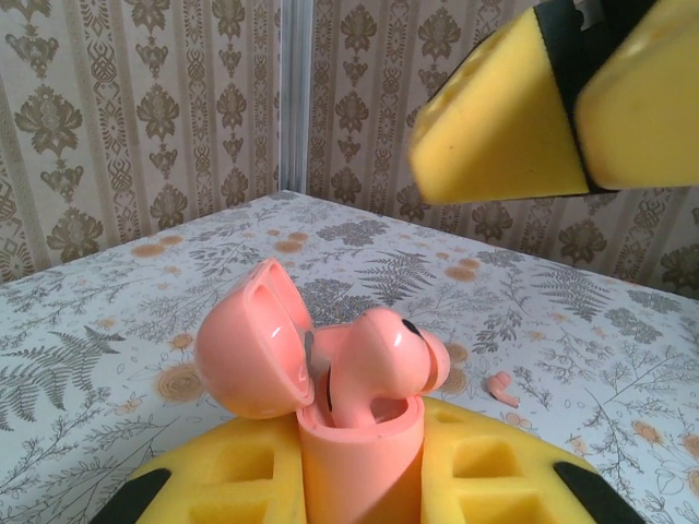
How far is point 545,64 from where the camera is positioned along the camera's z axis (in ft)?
0.401

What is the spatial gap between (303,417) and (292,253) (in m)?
0.519

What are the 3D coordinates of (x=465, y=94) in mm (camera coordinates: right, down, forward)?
(30, -45, 112)

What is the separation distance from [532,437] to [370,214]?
0.688 meters

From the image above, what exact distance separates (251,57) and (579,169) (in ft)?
2.264

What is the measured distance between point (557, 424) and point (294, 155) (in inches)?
26.13

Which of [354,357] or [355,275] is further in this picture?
[355,275]

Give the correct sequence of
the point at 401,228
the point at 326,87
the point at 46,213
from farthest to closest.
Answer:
1. the point at 326,87
2. the point at 401,228
3. the point at 46,213

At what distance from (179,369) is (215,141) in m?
0.437

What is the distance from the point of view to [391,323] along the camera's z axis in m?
0.066

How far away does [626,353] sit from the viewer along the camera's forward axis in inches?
17.09

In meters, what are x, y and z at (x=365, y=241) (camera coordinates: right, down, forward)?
(0.018, -0.031, 0.639)

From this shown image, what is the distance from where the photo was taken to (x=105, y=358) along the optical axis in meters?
0.362

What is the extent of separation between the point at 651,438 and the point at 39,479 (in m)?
0.434

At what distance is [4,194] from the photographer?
17.43 inches

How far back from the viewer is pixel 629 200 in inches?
23.82

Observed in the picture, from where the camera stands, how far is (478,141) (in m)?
0.114

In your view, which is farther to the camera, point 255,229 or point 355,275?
point 255,229

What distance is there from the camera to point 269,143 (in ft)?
2.616

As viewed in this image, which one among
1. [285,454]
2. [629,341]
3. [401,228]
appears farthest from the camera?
[401,228]

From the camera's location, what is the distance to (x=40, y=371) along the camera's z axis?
1.118 ft

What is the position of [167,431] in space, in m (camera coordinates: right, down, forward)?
(-0.132, 0.120, 0.300)

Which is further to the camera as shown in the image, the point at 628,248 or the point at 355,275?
the point at 628,248
